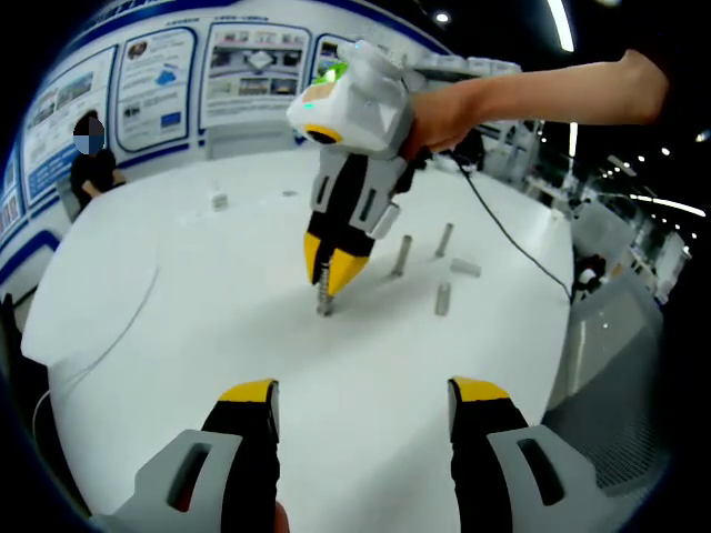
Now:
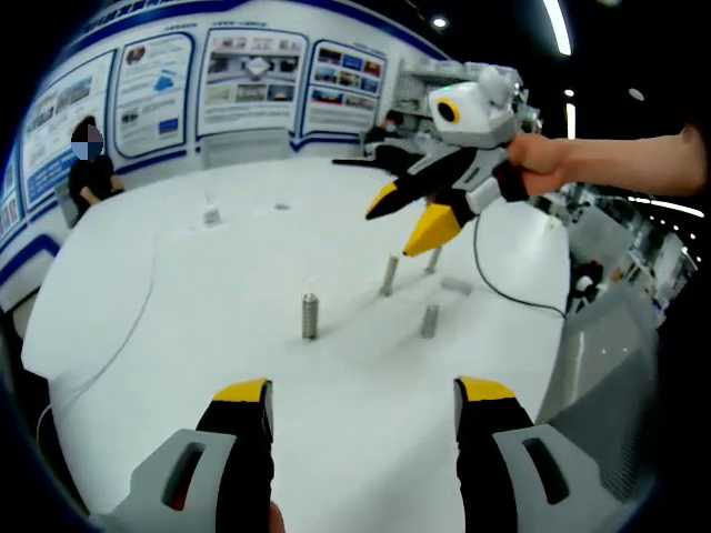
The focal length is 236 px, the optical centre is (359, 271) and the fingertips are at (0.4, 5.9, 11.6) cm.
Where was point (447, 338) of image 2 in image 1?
[459, 315]
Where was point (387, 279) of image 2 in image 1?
[399, 259]
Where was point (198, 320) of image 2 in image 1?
[204, 303]
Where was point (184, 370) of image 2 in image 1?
[190, 355]
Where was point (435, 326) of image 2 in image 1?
[447, 304]
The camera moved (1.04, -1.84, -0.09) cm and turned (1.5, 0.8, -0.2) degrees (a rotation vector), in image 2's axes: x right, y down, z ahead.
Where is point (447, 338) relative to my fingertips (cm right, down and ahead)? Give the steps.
In image 1: (459, 315)
Lens distortion: too large to triangulate
Depth by eye ≈ 26.9 cm
Right of the camera ≈ 10.8 cm
Down from the camera ≈ 8.2 cm
Offset = (right, down, depth) - fingertips = (10.8, 8.2, 26.9) - (0.4, 5.9, 11.6) = (10.4, 2.3, 15.3) cm
If I closed now, would that point be between the fingertips? no
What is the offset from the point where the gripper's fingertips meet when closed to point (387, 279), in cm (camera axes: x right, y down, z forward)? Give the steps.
In image 1: (399, 259)
Lens distortion: small
With the camera's turn undone = (399, 259) rotated by (-1.5, -0.8, 0.2) degrees = (396, 265)
Parallax in y = 265 - 279 = -14 px
Pixels from centre = 265 - 271 = -6 px
Depth = (focal length · move down - pixels from centre · move ahead) / parallax = (236 · (-1.84) - (-6) · (-0.09)) / (-14) = (-434.24 - 0.54) / (-14) = -434.78 / (-14) = 31.1 cm
Right of the camera = (x - centre x) · depth / focal length = (387 - 359) · 31.1 / 236 = 3.7 cm
Down from the camera = (y - centre y) · depth / focal length = (279 - 271) · 31.1 / 236 = 1.1 cm
Offset = (right, down, depth) - fingertips = (3.7, 1.1, 31.1) - (0.4, 5.9, 11.6) = (3.3, -4.8, 19.5) cm
If I closed now, would that point be between the fingertips? no
